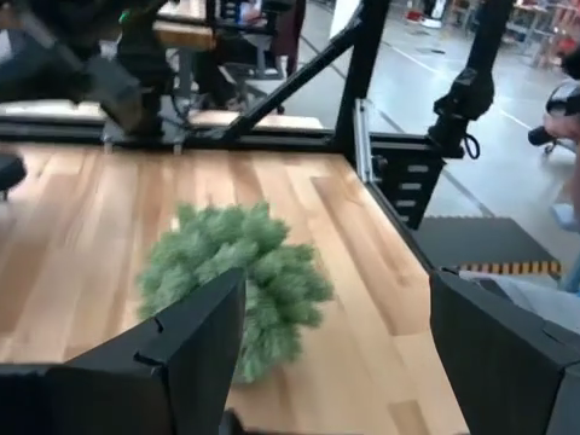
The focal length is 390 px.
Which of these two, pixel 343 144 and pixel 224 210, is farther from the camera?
pixel 343 144

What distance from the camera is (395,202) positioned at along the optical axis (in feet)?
2.827

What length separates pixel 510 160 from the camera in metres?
3.177

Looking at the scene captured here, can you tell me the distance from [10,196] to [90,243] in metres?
0.150

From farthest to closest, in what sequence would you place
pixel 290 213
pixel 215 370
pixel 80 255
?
pixel 290 213 → pixel 80 255 → pixel 215 370

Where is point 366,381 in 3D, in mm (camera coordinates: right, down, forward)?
(73, 156, 368)

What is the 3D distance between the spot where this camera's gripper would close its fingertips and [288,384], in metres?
0.280

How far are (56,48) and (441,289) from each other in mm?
329

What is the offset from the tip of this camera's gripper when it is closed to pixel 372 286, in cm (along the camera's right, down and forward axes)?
(8.7, 6.5, 36.8)

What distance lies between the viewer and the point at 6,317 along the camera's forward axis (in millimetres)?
372

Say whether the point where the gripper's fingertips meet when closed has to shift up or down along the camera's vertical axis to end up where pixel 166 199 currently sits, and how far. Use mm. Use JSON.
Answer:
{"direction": "up", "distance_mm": 45}

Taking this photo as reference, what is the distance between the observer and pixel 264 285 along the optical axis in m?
0.292

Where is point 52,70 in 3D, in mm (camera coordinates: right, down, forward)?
(-182, -113, 308)

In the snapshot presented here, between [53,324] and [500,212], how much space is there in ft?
8.470

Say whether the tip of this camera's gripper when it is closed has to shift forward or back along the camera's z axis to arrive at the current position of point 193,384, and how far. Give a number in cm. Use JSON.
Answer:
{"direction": "back", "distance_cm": 3.8}

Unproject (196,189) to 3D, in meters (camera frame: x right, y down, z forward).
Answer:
(-0.141, -0.043, 0.601)

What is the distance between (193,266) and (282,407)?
0.151 metres

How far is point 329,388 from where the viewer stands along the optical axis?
0.357m

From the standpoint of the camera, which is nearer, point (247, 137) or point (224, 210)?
point (224, 210)

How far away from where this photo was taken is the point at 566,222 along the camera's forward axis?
3.334 feet

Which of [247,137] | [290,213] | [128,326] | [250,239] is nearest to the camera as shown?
[250,239]

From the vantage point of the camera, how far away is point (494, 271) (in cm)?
185.6

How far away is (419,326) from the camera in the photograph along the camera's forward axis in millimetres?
432

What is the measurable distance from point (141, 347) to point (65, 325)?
36.9 centimetres

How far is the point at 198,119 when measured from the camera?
76.2cm

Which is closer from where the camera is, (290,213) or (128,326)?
(128,326)

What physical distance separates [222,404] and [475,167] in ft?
10.609
